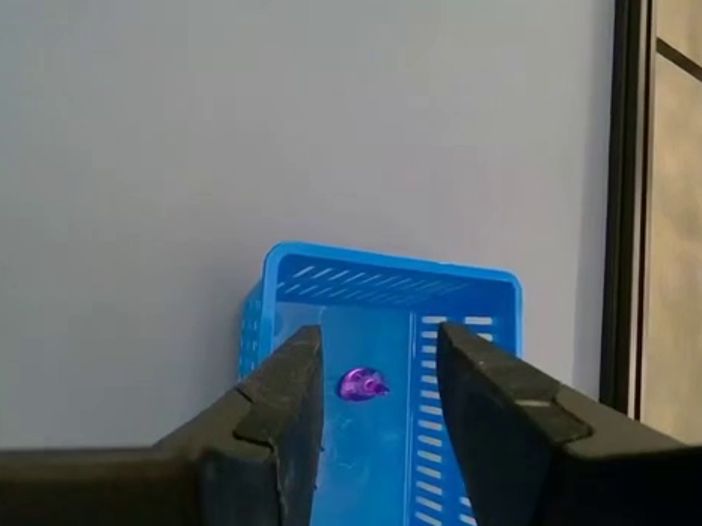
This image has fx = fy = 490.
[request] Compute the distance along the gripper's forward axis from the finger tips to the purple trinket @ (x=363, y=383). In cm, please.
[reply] about 8.9 cm
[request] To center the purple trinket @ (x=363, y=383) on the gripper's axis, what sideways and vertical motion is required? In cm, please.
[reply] right: 0.4 cm, down: 6.7 cm
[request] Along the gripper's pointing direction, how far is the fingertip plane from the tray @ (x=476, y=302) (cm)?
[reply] about 9.5 cm
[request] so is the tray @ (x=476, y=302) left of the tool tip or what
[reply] no
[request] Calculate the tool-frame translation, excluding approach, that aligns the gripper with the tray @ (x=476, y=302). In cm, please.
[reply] right: 5.2 cm, down: 3.1 cm
